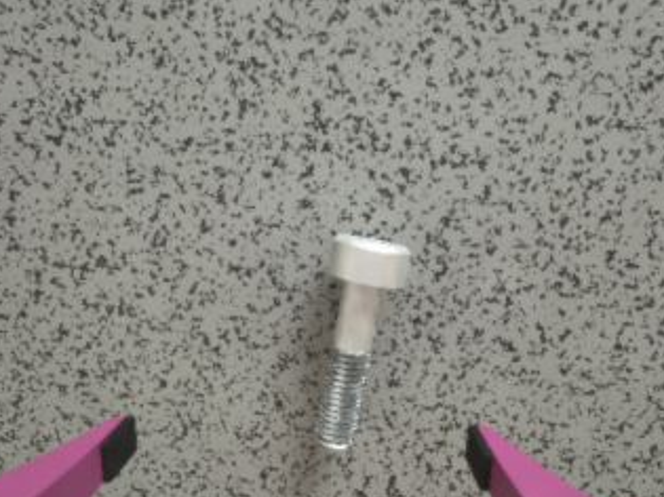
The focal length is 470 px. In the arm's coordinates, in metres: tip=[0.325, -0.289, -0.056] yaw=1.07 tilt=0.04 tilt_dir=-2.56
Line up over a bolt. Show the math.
Bolt: pixel (355, 327)
Going straight down, the gripper lands at: (313, 386)
Error right in the image: about 0.013 m
Error up in the image: about 0.026 m
Image right, in the arm's axes = (cos(yaw), sin(yaw)) = (cos(1.07), sin(1.07)) = (0.480, 0.877)
Image up, in the arm's axes = (-sin(yaw), cos(yaw)) = (-0.877, 0.480)
Move = error right * image right + error up * image up = 0.013 * (0.480, 0.877) + 0.026 * (-0.877, 0.480) = (-0.017, 0.024) m
Goal = tip + move = (0.325, -0.289) + (-0.017, 0.024) = (0.308, -0.265) m
Distance to move = sqrt((-0.017)^2 + 0.024^2) = 0.029 m
Already lined up (within 0.02 m)? 0.029 >= 0.02, so no
